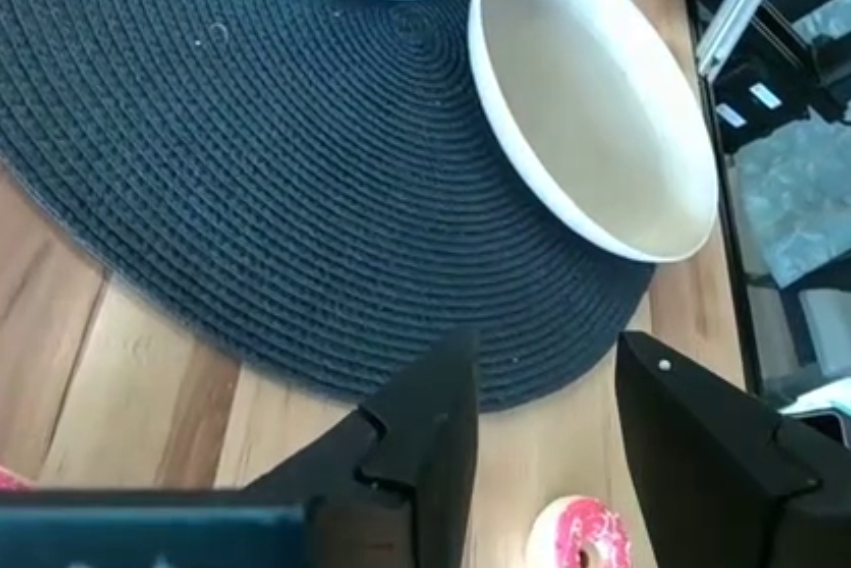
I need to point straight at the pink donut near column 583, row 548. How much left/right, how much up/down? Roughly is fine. You'd go 2 cm to the right and 15 cm down.
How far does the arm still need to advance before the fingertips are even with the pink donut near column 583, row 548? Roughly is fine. The pink donut near column 583, row 548 is 11 cm ahead.
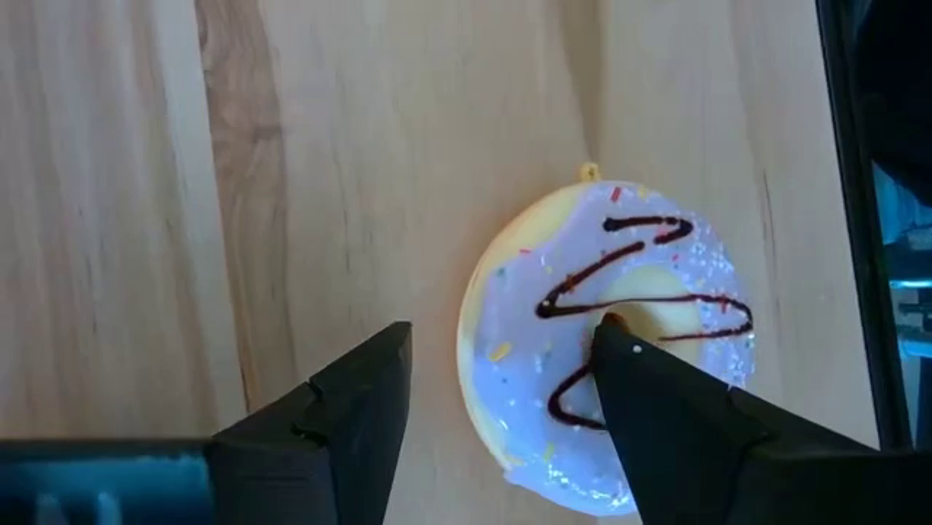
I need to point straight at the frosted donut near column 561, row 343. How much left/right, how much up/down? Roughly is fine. You'd go 1 cm to the right and 0 cm up.
